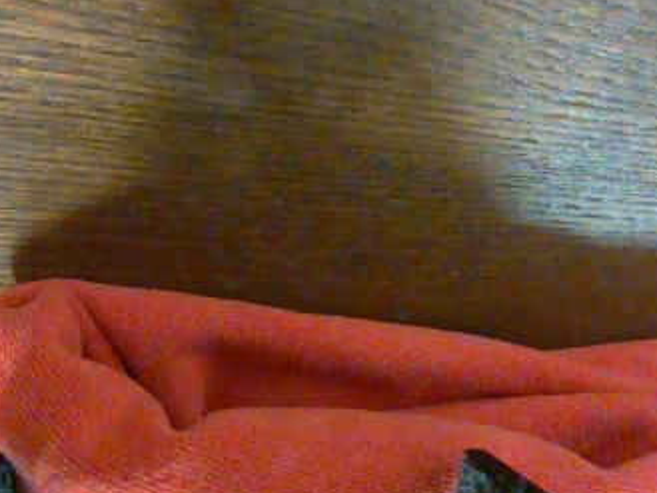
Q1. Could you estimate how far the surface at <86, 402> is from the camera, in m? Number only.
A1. 0.088

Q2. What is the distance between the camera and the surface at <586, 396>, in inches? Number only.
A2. 5.4

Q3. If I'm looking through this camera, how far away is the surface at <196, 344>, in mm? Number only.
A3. 110

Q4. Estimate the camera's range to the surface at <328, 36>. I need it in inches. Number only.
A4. 3.8

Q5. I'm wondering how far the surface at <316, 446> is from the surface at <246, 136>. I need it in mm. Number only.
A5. 49

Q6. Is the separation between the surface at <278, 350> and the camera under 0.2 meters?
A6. Yes

